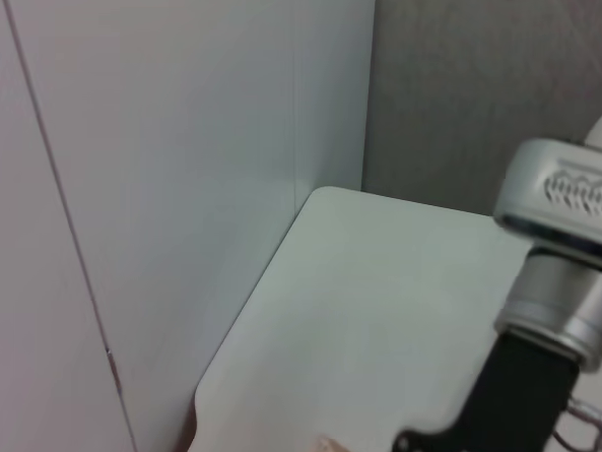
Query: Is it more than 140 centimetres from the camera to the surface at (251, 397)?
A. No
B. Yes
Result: A.
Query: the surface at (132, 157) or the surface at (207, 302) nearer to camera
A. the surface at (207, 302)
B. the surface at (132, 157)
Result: B.
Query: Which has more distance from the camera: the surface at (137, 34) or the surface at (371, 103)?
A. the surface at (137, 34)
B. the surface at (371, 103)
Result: B.
